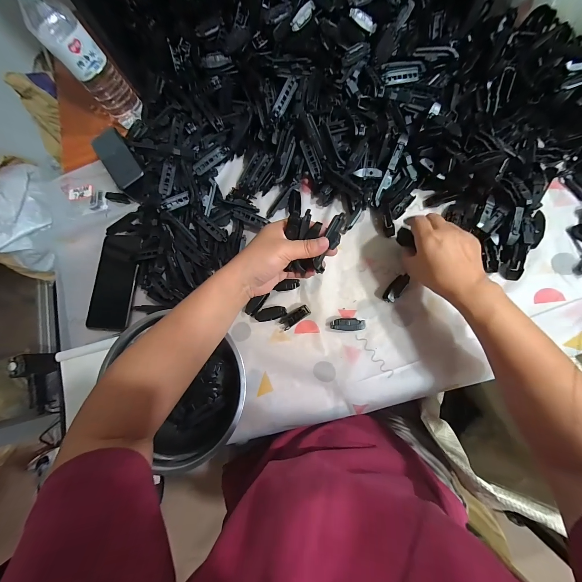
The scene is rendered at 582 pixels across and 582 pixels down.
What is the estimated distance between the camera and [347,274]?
0.391 meters

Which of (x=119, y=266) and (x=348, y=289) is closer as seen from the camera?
(x=348, y=289)

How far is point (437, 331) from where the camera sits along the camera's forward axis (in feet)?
1.178

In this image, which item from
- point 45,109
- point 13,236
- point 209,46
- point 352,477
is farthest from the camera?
point 13,236

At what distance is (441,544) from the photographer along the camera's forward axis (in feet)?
0.592

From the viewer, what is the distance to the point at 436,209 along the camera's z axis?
0.392 m

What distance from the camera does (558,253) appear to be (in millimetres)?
356

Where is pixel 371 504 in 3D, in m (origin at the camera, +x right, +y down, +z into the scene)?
(0.072, 0.189, 0.219)

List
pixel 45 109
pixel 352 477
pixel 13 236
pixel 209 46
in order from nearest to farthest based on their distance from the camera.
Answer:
1. pixel 352 477
2. pixel 209 46
3. pixel 45 109
4. pixel 13 236

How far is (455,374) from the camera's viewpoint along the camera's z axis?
13.75 inches

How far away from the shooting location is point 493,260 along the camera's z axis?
14.08 inches

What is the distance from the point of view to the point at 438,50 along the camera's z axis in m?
0.385

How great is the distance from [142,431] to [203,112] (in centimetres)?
46.7

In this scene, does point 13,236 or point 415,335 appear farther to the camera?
point 13,236

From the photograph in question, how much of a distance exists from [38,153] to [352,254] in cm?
147.2

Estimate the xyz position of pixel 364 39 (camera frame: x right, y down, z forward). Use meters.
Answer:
(0.119, -0.407, 0.400)

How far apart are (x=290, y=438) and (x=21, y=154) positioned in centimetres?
150.3

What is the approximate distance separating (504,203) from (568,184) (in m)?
0.121

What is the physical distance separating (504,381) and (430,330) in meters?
0.103

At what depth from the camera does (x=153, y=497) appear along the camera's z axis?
21.2cm

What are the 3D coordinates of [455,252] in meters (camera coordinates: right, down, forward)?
(0.191, -0.045, 0.287)

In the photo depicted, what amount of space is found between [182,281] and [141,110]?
0.376 meters

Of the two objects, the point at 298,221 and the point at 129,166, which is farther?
the point at 129,166
